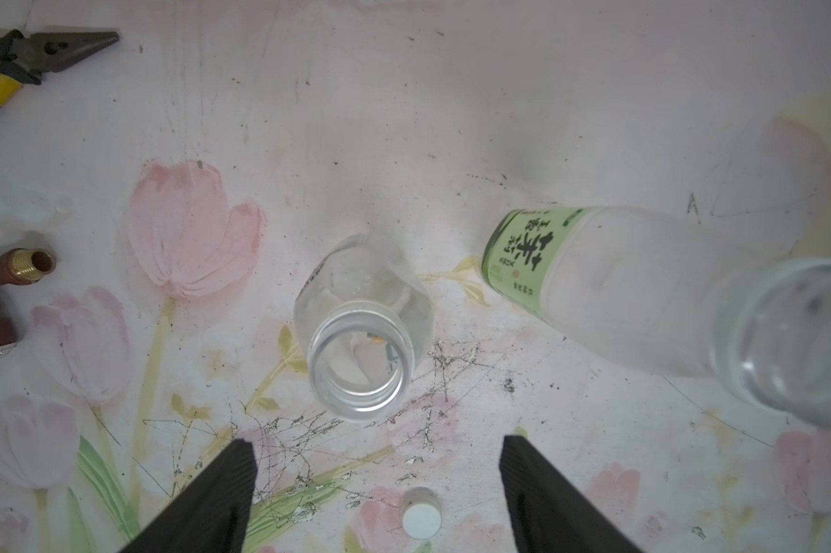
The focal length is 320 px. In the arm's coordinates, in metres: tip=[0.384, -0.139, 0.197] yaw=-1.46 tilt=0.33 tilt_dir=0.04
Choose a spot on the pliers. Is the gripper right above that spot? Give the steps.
Pliers: pixel (12, 53)
Where the gripper would land: (376, 403)
Offset right in the picture ≈ -0.259 m
Offset up in the picture ≈ 0.182 m
Picture right, in the arm's axes = (cos(yaw), sin(yaw)) = (cos(-1.46), sin(-1.46)) = (0.111, -0.994)
Picture up, in the arm's axes = (-sin(yaw), cos(yaw)) = (0.994, 0.111)
Move = offset right × picture right + offset up × picture up = -0.259 × (0.111, -0.994) + 0.182 × (0.994, 0.111) = (0.152, 0.278) m
Target = tip + move = (0.384, -0.139) + (0.152, 0.278) = (0.536, 0.139) m
Length of the move = √(0.152² + 0.278²) = 0.317 m
Lined up (within 0.02 m)? 0.317 ≥ 0.02, so no
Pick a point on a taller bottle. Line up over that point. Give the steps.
Taller bottle: pixel (617, 294)
Where the gripper would land: (376, 403)
Offset right in the picture ≈ 0.090 m
Offset up in the picture ≈ 0.040 m
Picture right, in the arm's axes = (cos(yaw), sin(yaw)) = (cos(-1.46), sin(-1.46)) = (0.111, -0.994)
Picture up, in the arm's axes = (-sin(yaw), cos(yaw)) = (0.994, 0.111)
Move = offset right × picture right + offset up × picture up = 0.090 × (0.111, -0.994) + 0.040 × (0.994, 0.111) = (0.050, -0.085) m
Target = tip + move = (0.384, -0.139) + (0.050, -0.085) = (0.434, -0.224) m
Length of the move = √(0.050² + (-0.085)²) = 0.099 m
Already lined up (within 0.02 m)? 0.099 ≥ 0.02, so no
